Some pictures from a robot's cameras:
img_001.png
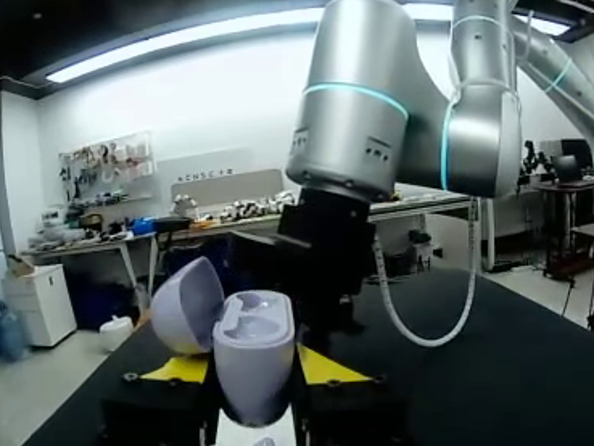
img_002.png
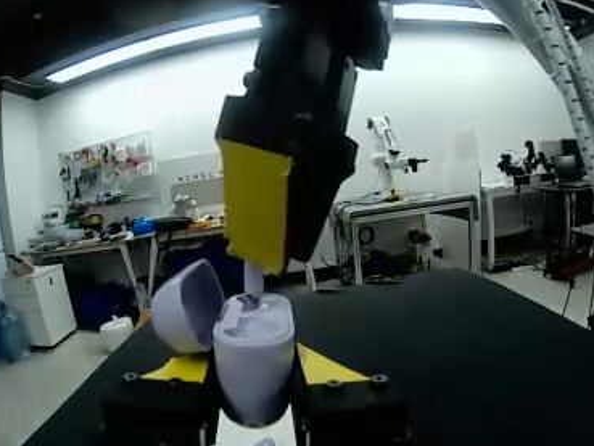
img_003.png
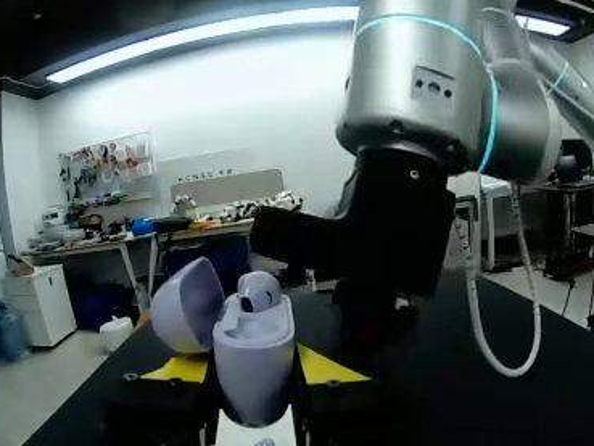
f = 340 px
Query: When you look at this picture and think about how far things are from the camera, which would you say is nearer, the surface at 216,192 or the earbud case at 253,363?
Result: earbud case at 253,363
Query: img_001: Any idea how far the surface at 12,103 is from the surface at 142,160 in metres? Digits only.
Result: 1.77
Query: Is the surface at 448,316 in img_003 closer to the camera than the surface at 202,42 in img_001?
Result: Yes
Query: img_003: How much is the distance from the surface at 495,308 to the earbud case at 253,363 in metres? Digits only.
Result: 0.52
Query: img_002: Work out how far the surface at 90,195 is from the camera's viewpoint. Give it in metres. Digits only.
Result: 3.07
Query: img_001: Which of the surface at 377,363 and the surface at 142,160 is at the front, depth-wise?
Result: surface at 377,363
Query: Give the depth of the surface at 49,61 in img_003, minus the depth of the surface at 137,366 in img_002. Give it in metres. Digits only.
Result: 2.09
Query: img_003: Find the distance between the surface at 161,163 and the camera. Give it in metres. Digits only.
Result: 3.07
